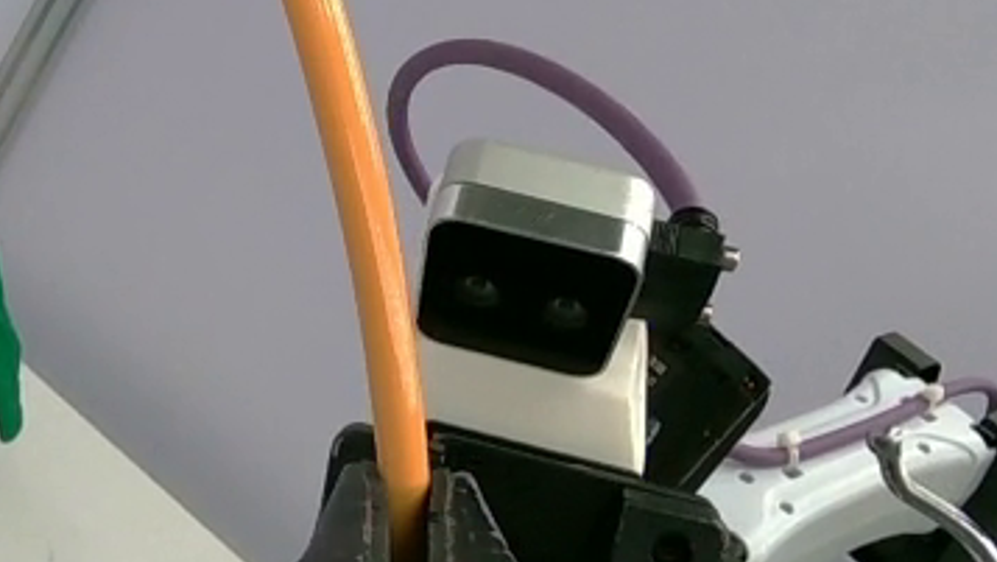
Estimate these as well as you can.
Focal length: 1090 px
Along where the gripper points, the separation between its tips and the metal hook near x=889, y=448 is 179 millimeters.
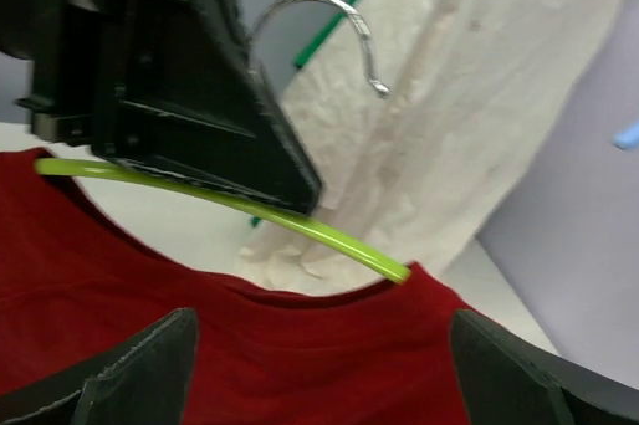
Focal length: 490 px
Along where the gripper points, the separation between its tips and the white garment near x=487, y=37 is 348 millimeters.
